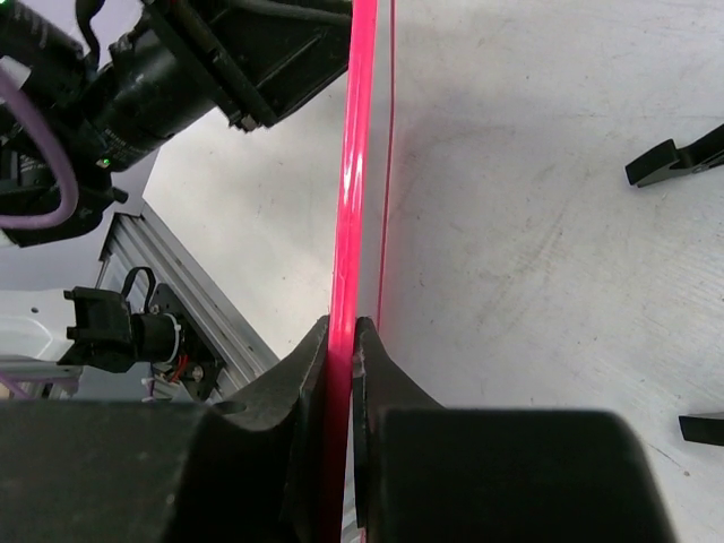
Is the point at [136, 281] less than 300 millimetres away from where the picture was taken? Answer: no
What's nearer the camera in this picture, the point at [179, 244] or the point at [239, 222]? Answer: the point at [239, 222]
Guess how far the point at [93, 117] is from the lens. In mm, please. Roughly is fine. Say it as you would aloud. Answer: two hundred seventy-four millimetres
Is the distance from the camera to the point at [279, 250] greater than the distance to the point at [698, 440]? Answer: yes
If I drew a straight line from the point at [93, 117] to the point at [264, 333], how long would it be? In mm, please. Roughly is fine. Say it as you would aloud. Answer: two hundred seventy-six millimetres
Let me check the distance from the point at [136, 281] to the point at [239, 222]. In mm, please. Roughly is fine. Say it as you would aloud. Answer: two hundred seventy-four millimetres
